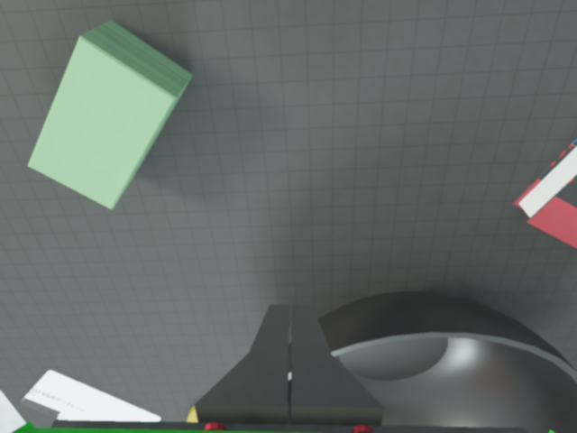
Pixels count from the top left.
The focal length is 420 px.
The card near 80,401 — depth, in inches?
It's about 11.6 inches away.
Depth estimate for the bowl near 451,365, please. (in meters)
It's 0.256 meters away.
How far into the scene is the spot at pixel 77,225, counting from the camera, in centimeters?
About 20.6 centimeters from the camera.
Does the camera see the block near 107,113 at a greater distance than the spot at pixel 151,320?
no
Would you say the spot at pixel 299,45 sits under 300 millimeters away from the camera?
yes
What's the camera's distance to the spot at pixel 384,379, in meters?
It's 0.267 meters away.
